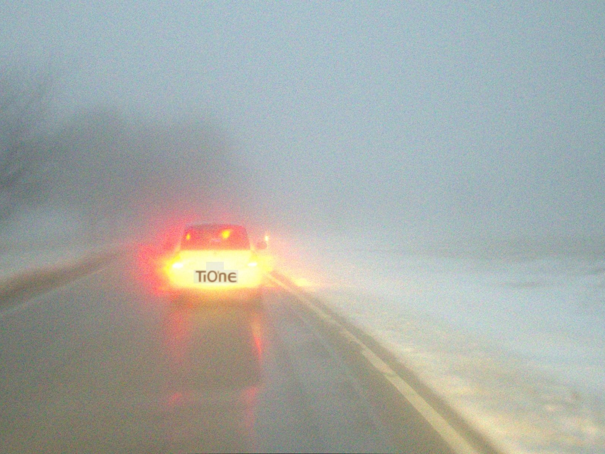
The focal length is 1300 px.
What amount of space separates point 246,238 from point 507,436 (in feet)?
41.5

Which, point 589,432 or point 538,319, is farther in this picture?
point 538,319

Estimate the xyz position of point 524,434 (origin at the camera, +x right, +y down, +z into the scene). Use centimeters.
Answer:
(148, 138, 870)

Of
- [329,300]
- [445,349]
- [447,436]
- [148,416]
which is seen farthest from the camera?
[329,300]

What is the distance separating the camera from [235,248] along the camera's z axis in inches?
821

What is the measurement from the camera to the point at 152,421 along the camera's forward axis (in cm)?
939

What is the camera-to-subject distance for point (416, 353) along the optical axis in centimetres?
1364

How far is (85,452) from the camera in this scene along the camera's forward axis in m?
8.12

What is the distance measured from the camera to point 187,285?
2082cm

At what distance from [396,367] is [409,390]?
170 centimetres

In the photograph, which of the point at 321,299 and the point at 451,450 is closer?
the point at 451,450

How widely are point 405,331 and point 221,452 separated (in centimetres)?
862

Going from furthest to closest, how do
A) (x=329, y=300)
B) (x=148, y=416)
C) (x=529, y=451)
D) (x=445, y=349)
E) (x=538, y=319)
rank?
(x=329, y=300) → (x=538, y=319) → (x=445, y=349) → (x=148, y=416) → (x=529, y=451)

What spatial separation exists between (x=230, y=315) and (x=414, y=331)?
4996mm

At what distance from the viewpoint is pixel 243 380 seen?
11728 millimetres

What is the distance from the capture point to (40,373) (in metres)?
12.3

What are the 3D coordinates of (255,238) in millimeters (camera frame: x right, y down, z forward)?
(-767, 184, 21031)

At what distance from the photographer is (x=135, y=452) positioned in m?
8.30

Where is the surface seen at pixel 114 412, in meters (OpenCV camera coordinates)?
(-1.46, 1.42, 10.01)

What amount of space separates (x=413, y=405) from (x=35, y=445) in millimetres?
3218

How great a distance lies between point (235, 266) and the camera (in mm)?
20889

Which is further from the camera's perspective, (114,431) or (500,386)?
(500,386)

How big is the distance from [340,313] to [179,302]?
2779mm
